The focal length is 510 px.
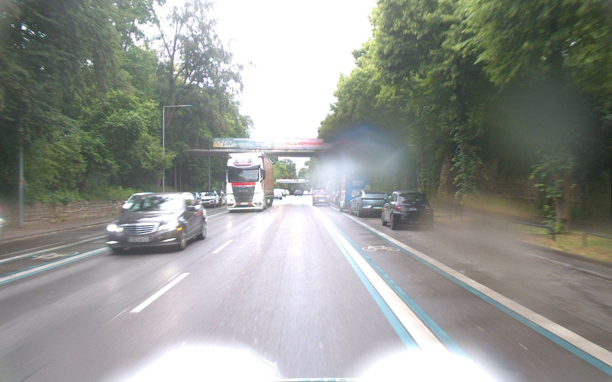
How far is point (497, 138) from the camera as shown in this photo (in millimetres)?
34010

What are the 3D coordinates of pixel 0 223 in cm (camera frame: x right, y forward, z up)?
(-789, 1308, -85)

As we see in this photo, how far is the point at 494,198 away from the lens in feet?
107

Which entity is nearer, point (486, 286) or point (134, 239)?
point (486, 286)

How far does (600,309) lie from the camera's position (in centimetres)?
687

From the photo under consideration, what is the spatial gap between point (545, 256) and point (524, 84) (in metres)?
10.3

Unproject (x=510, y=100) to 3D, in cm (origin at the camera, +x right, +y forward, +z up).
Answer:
(864, 2234, 361)

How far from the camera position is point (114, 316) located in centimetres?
626

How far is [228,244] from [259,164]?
22.2m

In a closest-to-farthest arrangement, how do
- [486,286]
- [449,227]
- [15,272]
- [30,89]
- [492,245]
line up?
[486,286] < [15,272] < [492,245] < [30,89] < [449,227]

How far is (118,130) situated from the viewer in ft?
98.5

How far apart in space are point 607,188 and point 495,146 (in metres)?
16.0

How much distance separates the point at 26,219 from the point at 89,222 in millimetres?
3343

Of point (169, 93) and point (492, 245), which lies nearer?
point (492, 245)

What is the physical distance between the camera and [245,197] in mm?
35819

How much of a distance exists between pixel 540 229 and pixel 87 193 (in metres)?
25.5

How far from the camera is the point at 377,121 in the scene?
35262mm

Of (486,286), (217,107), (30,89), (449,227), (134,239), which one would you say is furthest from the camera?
(217,107)

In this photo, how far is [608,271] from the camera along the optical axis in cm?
955

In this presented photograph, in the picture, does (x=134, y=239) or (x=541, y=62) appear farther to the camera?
(x=541, y=62)

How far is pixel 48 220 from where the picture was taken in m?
24.0

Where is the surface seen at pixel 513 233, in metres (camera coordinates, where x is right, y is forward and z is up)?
(6.14, 15.57, -1.31)

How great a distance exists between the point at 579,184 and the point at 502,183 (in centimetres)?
818
